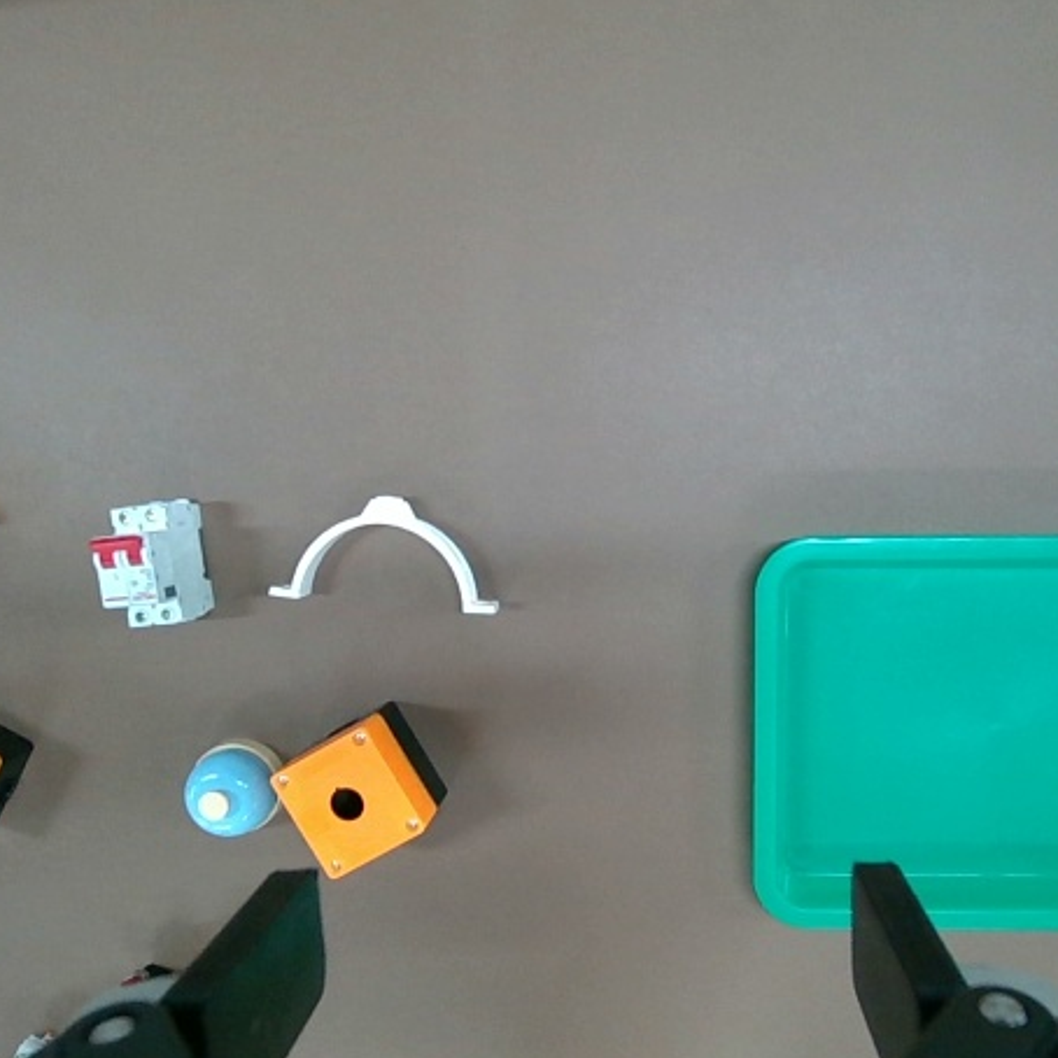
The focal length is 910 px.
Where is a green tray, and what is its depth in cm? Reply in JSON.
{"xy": [1021, 718], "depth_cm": 60.6}
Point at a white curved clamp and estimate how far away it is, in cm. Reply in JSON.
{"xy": [385, 509], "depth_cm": 59.4}
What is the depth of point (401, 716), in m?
0.619
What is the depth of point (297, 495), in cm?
60.6
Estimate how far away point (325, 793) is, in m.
0.563
